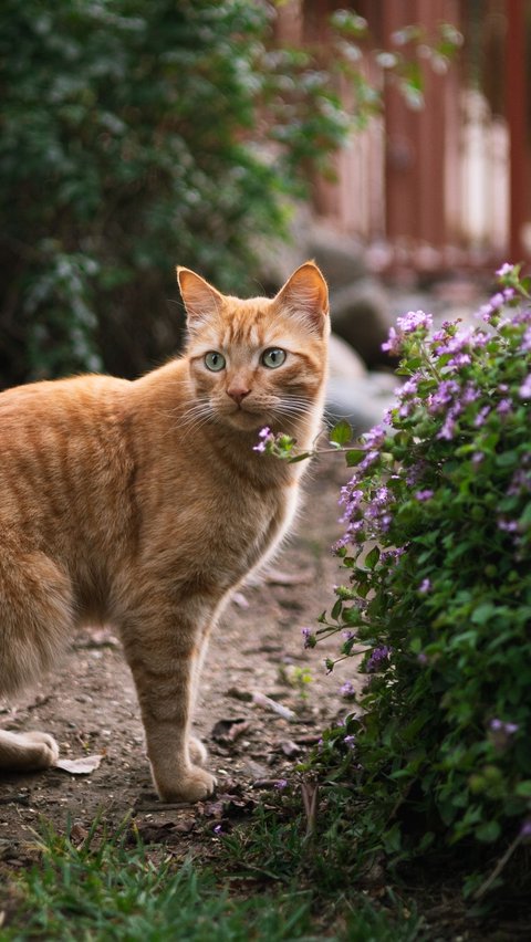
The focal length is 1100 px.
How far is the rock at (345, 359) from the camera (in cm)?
741.0
